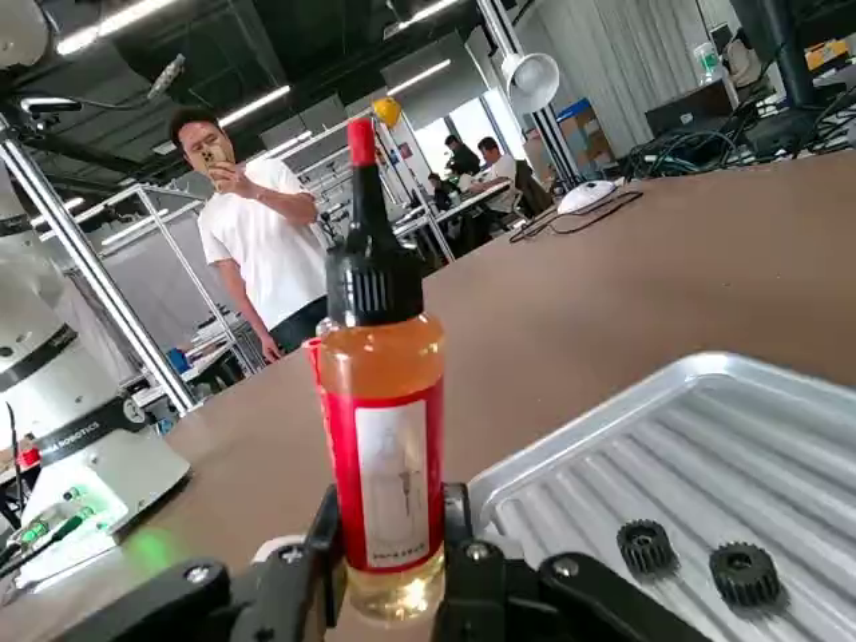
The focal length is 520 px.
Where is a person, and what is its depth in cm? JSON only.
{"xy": [260, 234], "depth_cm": 195.4}
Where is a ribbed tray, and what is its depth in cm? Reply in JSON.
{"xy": [749, 430], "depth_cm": 26.9}
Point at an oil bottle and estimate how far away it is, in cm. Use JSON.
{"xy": [379, 403], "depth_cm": 11.4}
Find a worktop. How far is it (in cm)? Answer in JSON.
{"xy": [603, 294], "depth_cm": 57.7}
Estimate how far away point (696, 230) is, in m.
0.623
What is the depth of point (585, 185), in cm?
117.5
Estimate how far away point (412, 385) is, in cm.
11.5
